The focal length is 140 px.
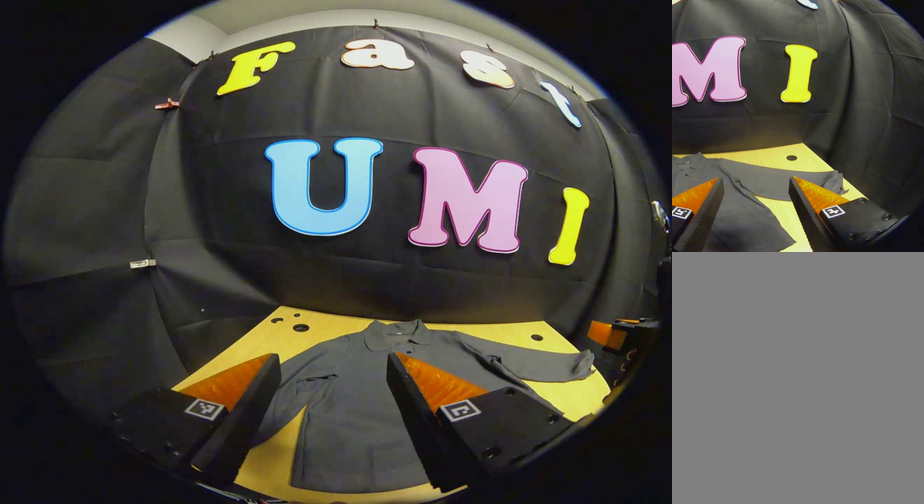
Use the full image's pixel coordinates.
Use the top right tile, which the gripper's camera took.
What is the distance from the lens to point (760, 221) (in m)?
0.29

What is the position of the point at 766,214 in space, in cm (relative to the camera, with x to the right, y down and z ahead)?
(-7.0, 31.8, 32.8)

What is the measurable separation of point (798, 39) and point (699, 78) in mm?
537

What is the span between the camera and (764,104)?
640 mm

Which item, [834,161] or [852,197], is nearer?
[852,197]

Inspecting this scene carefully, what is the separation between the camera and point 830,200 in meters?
0.10

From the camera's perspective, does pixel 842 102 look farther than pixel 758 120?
Yes

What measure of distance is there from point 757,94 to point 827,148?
74.5 centimetres

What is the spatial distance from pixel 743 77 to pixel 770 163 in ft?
1.63

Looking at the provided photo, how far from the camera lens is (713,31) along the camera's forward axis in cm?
33.9

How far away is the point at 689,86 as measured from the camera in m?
0.40

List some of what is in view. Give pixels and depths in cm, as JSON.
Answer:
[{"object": "shirt", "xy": [695, 181], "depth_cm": 38.4}, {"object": "table", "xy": [757, 154], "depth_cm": 72.1}]

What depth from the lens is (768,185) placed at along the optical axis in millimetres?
470

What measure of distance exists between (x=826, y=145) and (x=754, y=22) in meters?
1.05

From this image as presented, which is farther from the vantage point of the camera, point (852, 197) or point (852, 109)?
point (852, 109)

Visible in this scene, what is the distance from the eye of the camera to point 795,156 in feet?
2.46

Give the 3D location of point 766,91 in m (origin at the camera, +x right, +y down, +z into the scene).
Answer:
(-0.144, -0.192, 0.609)

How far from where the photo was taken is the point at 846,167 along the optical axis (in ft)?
2.93
